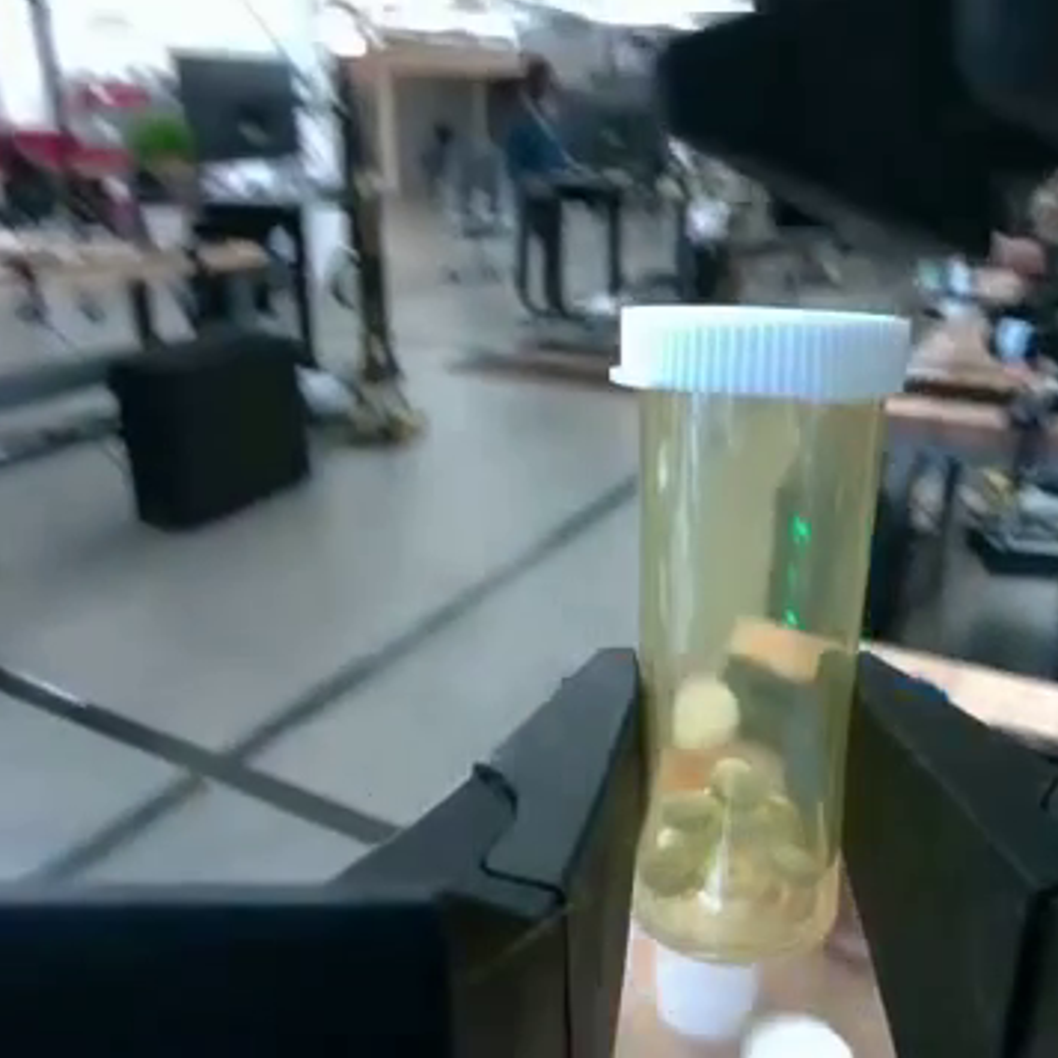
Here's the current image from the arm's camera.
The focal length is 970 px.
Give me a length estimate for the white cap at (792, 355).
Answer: 2.6cm
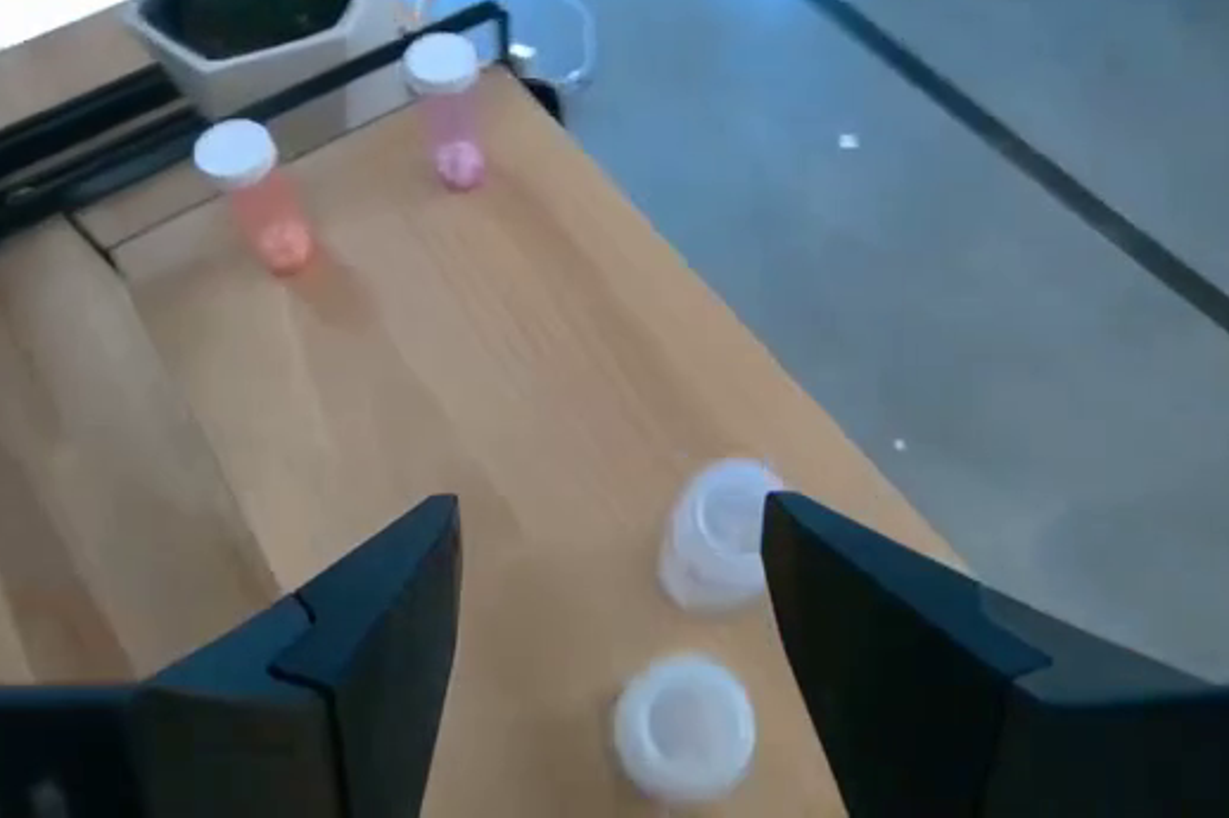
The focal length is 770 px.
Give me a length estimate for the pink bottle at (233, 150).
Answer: 6.2cm
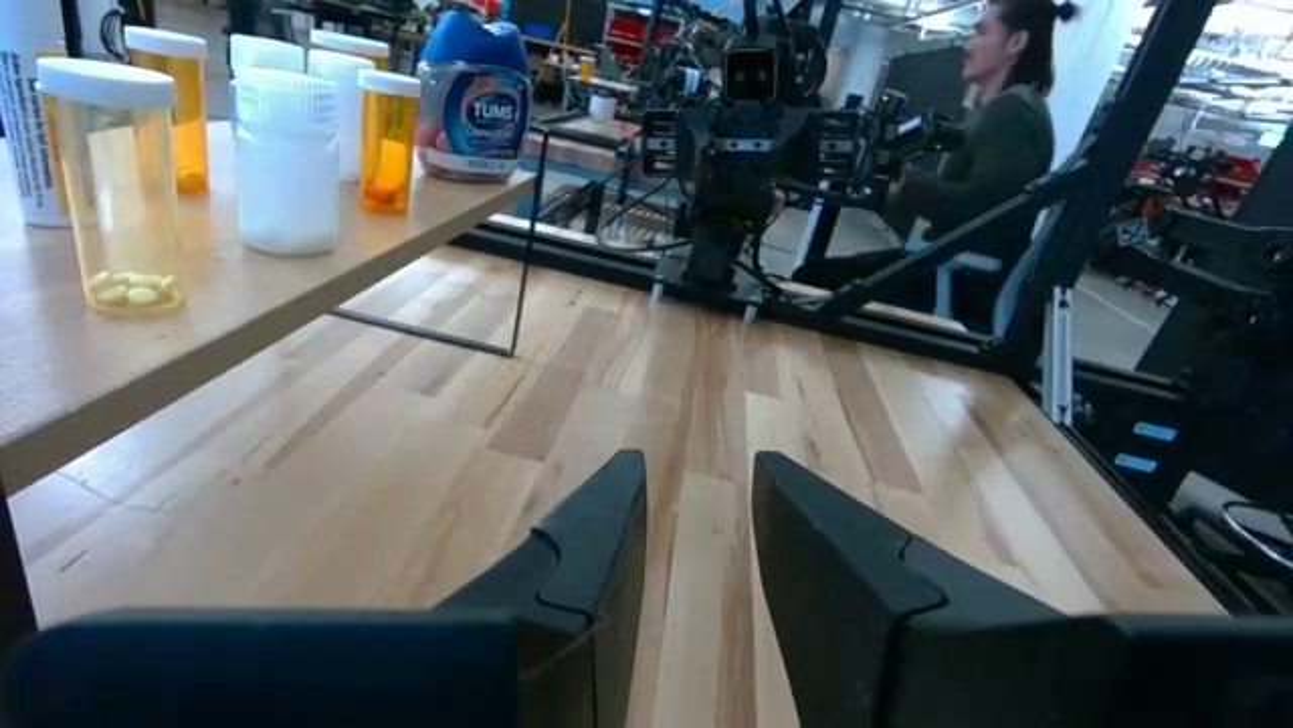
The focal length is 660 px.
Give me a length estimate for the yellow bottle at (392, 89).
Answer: 6.0cm
